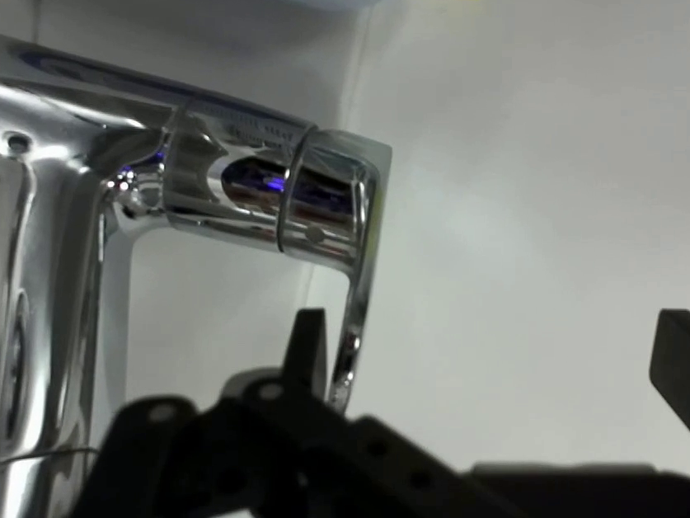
Input: What's the camera depth reading for the sink tap seen at (82, 138) in mm? Leave out the unit.
Output: 228
Input: What depth would a depth sensor at the camera report for point (412, 159) in mm? Leave out the unit.
Output: 297
Input: How far is point (685, 405) from where the picture was taken in mm? Leave out the unit.
Output: 140
Input: Depth ordering question: point (668, 228) in front of point (311, 211) relative to the camera? (yes/no)
Output: no
Input: Estimate depth: point (333, 63). In mm, please. Leave out the unit.
Output: 280
